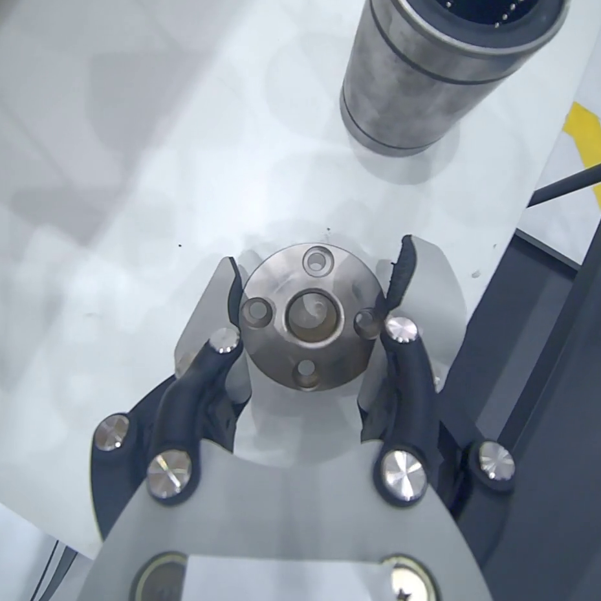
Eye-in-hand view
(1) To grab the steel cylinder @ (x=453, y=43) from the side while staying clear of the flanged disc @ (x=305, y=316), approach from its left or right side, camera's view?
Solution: Right.
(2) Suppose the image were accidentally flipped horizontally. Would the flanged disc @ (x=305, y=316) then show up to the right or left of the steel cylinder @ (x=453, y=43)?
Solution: Right.
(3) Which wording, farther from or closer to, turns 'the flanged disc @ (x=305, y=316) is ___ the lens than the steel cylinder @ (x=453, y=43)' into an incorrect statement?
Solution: Closer to.
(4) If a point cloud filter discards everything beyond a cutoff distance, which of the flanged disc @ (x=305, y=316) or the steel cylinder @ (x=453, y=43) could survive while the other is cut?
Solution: The steel cylinder.
